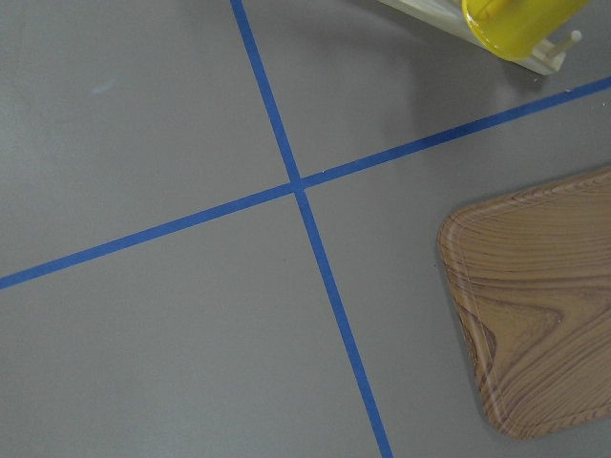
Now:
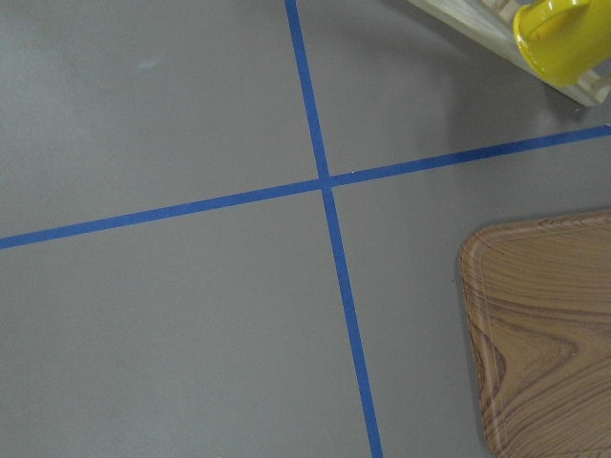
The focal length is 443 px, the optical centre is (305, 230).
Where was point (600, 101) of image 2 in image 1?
[557, 69]
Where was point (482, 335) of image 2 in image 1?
[470, 315]
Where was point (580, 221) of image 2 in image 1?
[551, 191]
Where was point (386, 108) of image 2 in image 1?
[347, 102]
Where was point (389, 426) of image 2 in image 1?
[391, 415]
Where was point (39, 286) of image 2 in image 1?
[25, 328]
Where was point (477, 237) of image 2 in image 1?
[453, 219]
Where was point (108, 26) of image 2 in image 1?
[54, 54]
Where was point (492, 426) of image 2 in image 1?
[490, 400]
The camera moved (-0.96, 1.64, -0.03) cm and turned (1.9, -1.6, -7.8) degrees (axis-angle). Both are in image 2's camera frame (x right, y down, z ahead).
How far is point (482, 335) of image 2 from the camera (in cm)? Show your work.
Match in image 1: (470, 315)
Lens distortion: small
Corrected for the turn = (470, 315) rotated by (-1.9, 1.6, 7.8) degrees = (471, 354)
Shift in y = 354 - 335 = 19 px
Pixels from centre = 354 - 230 = 124 px
Depth = (focal length * move down - pixels from centre * move ahead) / shift = (443 * 1.64 - 124 * (-0.03)) / 19 = (726.52 - (-3.72)) / 19 = 730.24 / 19 = 38.4 cm
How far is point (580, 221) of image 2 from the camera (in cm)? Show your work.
Match in image 1: (551, 191)
Lens distortion: small
Corrected for the turn = (551, 191) rotated by (-1.9, 1.6, 7.8) degrees = (569, 240)
Shift in y = 240 - 221 = 19 px
Pixels from centre = 240 - 230 = 10 px
Depth = (focal length * move down - pixels from centre * move ahead) / shift = (443 * 1.64 - 10 * (-0.03)) / 19 = (726.52 - (-0.3)) / 19 = 726.82 / 19 = 38.3 cm
